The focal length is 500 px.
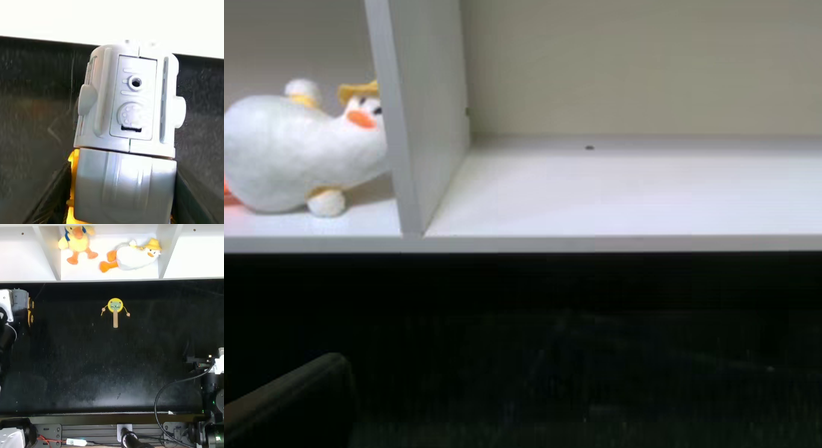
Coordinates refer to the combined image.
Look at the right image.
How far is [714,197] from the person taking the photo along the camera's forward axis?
1.106 feet

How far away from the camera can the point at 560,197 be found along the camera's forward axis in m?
0.35

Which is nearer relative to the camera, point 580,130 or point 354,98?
point 354,98

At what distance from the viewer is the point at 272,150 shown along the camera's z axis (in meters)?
0.33

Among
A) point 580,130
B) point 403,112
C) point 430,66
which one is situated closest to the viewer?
point 403,112

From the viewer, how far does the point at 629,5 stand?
411mm

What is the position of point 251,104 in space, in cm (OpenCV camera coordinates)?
(-17.6, -7.9, 35.0)

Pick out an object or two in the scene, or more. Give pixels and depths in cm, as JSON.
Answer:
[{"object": "divider wall", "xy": [413, 82], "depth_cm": 30.0}, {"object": "white plush duck", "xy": [301, 150], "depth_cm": 32.9}]

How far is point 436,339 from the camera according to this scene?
38.0cm

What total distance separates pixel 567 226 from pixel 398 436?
15.9cm

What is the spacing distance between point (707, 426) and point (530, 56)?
32.8 centimetres

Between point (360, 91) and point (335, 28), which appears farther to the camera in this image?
point (335, 28)

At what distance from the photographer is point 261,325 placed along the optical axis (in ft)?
1.34

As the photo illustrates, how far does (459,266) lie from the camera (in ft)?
1.54

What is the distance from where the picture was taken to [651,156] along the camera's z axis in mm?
415

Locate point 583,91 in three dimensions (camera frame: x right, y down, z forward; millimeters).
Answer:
(56, -121, 449)

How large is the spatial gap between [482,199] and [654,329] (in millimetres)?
162

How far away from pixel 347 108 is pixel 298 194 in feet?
0.21
